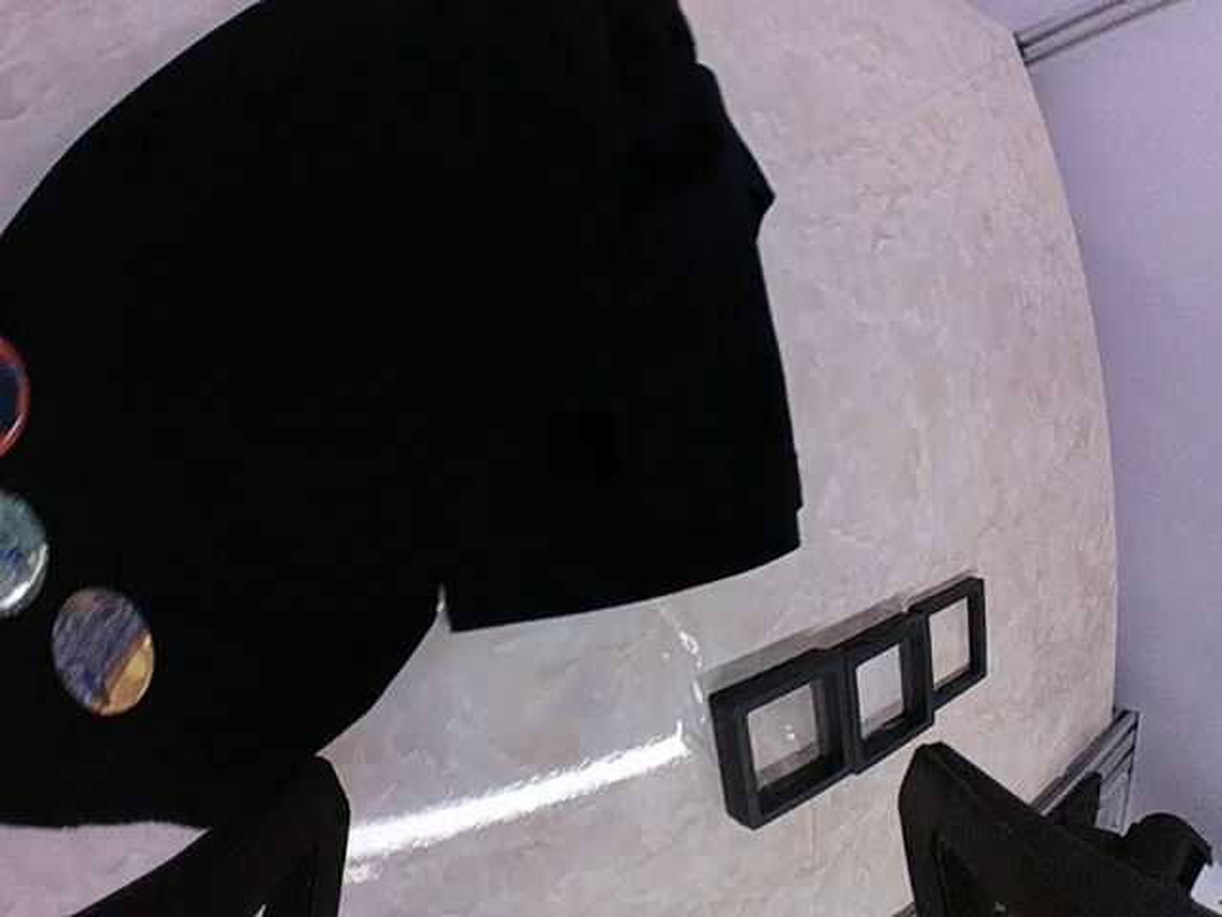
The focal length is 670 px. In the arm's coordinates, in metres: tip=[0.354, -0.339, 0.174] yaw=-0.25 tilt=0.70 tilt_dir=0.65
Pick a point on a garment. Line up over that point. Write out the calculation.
Garment: pixel (384, 310)
Spot straight below the gripper: (414, 637)
Offset right in the image ≈ -0.014 m
Offset up in the image ≈ 0.113 m
Image right, in the arm's axes = (cos(yaw), sin(yaw)) = (cos(-0.25), sin(-0.25)) = (0.969, -0.247)
Image up, in the arm's axes = (-sin(yaw), cos(yaw)) = (0.247, 0.969)
Move = offset right · image right + offset up · image up = -0.014 · (0.969, -0.247) + 0.113 · (0.247, 0.969) = (0.014, 0.113) m
Goal = tip + move = (0.354, -0.339) + (0.014, 0.113) = (0.368, -0.226) m
Distance to move = √(0.014² + 0.113²) = 0.114 m
Lined up to begin with (within 0.02 m)? 0.114 ≥ 0.02, so no
